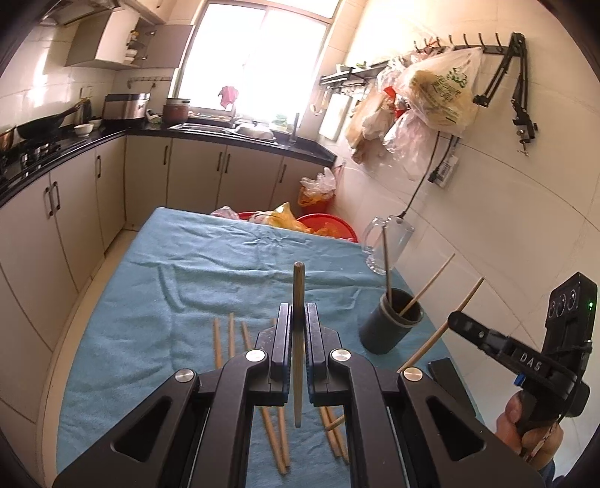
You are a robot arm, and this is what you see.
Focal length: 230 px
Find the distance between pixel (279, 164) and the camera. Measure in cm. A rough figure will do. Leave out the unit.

141

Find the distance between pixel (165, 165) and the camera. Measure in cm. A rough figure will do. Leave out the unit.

124

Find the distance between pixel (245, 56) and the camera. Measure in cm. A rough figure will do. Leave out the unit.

138

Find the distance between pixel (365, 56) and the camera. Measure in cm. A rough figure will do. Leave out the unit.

111

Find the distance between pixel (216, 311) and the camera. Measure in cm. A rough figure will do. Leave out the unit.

35

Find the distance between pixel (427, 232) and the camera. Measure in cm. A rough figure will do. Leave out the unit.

69

